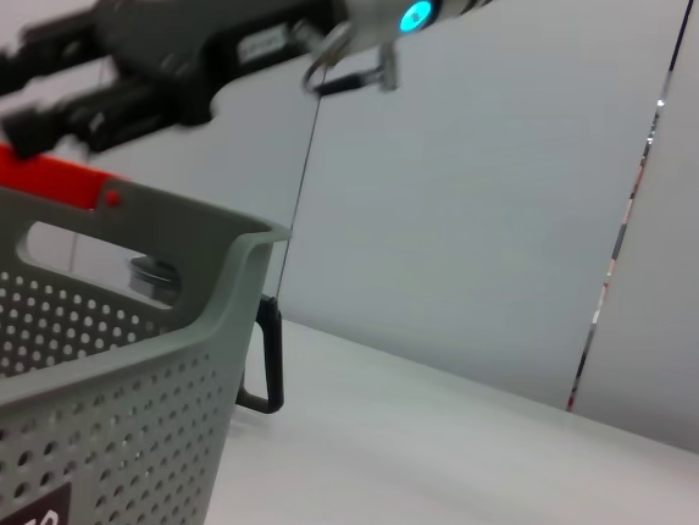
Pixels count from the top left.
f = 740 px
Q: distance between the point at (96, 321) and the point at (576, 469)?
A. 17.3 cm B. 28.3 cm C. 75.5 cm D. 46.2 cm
D. 46.2 cm
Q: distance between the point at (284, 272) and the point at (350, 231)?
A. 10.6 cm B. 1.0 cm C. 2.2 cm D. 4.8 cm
A. 10.6 cm
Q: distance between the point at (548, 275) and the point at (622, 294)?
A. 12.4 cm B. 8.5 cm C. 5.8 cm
B. 8.5 cm
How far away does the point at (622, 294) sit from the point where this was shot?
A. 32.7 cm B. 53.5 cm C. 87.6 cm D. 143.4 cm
C. 87.6 cm
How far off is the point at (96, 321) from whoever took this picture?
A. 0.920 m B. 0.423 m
B. 0.423 m
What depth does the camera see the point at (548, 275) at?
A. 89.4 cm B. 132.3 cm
A. 89.4 cm
